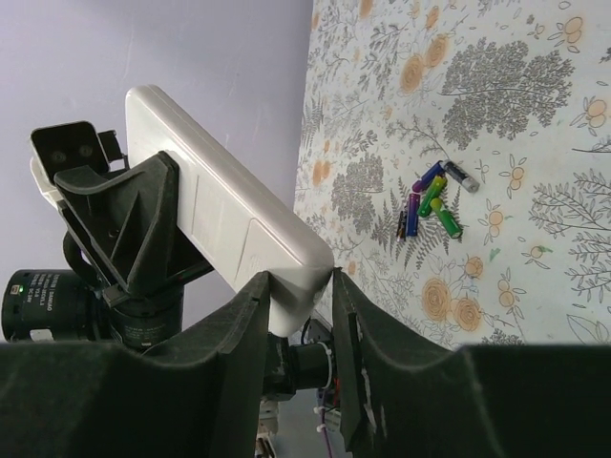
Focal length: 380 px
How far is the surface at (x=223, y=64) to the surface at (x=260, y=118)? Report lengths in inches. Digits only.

5

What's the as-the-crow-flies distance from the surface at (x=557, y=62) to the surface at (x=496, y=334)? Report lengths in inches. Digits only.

8

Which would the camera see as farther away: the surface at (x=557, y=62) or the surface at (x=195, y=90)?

surface at (x=195, y=90)

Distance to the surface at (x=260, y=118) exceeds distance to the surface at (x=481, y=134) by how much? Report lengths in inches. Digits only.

18

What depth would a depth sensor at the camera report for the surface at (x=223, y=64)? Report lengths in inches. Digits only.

28

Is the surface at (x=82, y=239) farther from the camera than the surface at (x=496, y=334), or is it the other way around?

surface at (x=496, y=334)

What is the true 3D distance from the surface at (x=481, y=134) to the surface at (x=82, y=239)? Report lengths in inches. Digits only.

12

